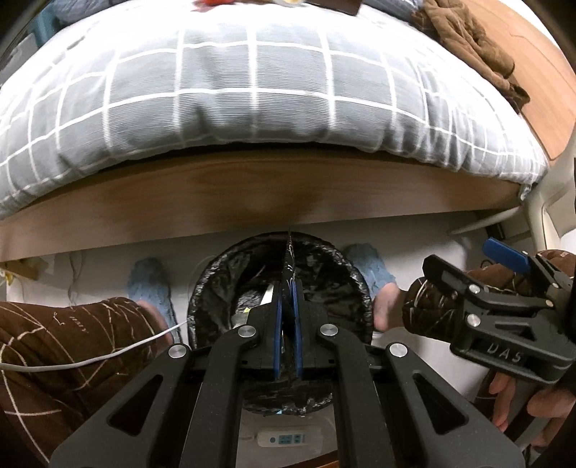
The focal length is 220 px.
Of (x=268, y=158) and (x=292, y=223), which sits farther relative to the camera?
(x=292, y=223)

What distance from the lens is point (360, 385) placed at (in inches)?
1.95

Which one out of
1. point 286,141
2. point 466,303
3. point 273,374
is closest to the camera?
point 273,374

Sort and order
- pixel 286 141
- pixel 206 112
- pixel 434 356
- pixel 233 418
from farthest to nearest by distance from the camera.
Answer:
1. pixel 434 356
2. pixel 286 141
3. pixel 206 112
4. pixel 233 418

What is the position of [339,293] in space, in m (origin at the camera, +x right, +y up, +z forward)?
(0.095, -0.102, 0.379)

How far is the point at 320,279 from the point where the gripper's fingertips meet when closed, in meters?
0.276

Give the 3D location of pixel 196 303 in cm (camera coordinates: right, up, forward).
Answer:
(-12.4, -9.3, 28.1)

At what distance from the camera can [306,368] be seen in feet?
0.205

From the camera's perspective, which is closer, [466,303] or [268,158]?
[466,303]

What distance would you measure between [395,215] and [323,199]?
19.2cm

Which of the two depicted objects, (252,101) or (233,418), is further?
(252,101)

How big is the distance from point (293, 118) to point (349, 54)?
0.068 m

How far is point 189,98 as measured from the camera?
10.0 centimetres

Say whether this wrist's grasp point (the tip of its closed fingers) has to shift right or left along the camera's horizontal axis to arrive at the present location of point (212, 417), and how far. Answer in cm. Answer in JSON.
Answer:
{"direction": "left", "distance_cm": 1.8}

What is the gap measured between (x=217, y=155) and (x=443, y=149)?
217 millimetres

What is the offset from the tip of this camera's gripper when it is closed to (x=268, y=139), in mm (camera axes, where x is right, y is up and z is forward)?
(-11, 98, 4)

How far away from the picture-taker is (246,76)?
10.2 centimetres

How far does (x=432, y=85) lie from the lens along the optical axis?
14.1 cm

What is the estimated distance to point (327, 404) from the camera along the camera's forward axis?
25.7 cm

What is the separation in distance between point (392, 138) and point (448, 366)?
94.6 centimetres

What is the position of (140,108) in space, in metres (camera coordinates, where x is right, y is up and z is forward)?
(-0.085, 0.075, 0.093)

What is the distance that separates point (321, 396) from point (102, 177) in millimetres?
387

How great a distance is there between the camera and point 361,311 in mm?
328

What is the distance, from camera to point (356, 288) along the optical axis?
33.6 cm

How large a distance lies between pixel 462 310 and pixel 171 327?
1.701ft

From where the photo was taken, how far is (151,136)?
0.348ft

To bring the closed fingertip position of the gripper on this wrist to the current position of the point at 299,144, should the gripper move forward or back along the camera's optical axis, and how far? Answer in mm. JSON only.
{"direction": "forward", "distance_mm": 57}
